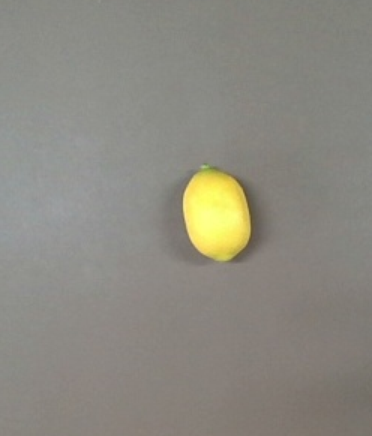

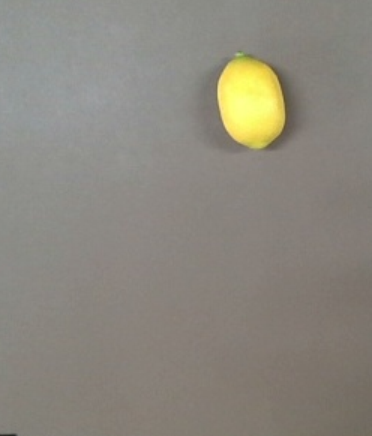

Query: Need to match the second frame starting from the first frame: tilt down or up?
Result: down
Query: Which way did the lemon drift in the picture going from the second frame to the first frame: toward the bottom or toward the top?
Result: toward the bottom
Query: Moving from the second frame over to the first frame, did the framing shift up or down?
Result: up
